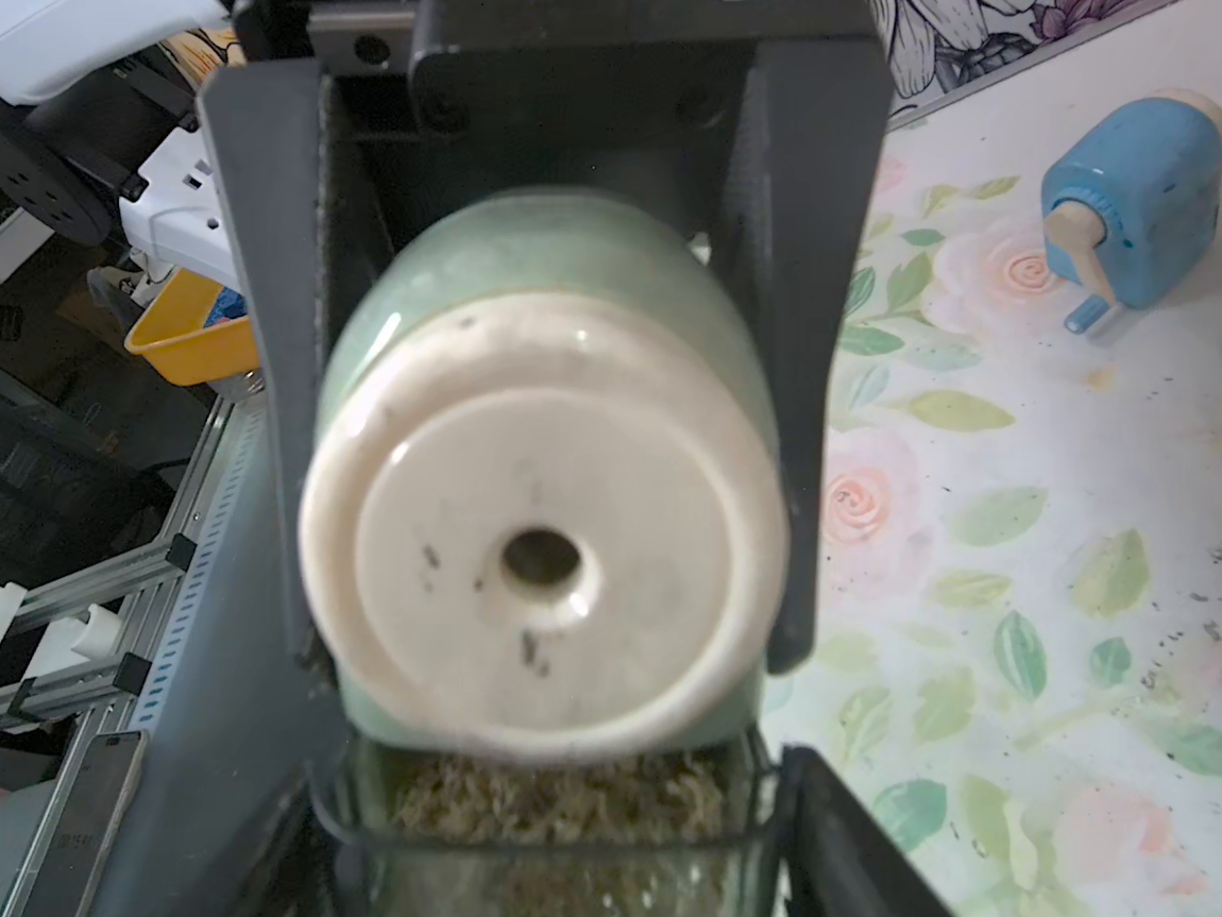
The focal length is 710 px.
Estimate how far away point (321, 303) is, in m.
0.100
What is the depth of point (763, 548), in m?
0.069
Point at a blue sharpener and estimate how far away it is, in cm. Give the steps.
Position in the image: (1132, 202)
Endpoints: (1112, 112), (1169, 291)
Apparent span = sqrt((1169 - 1112)**2 + (291 - 112)**2) = 188 px
Physical span ~ 9.2 cm
Distance from the camera = focal length * physical span / apparent span = 710 * 9.2 / 188 = 34.7 cm
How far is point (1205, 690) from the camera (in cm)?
28.7
